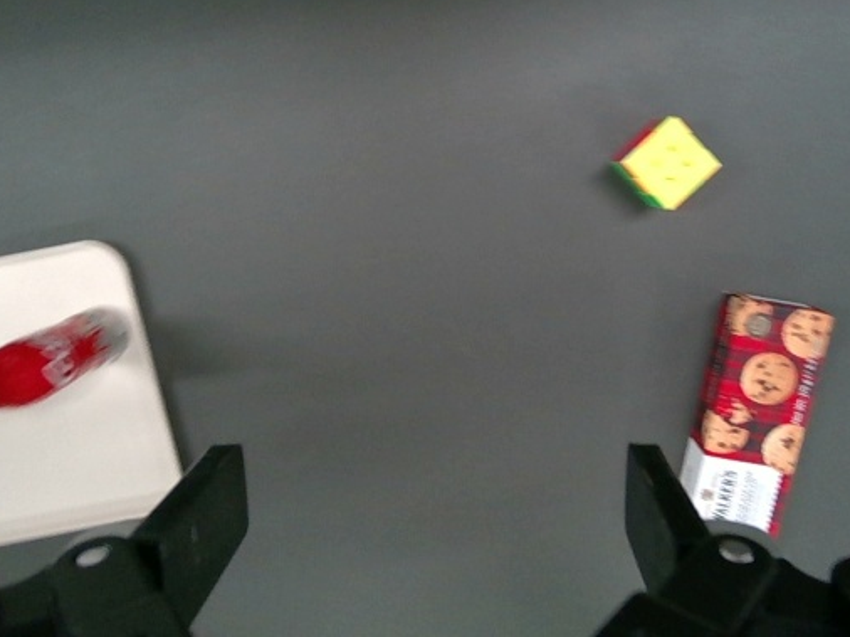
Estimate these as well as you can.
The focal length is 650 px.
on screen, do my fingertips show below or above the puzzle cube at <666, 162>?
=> Below
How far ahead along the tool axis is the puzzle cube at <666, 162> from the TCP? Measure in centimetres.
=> Approx. 39 cm
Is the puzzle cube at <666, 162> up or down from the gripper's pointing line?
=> Up
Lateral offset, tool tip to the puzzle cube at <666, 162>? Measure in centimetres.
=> Right 17 cm
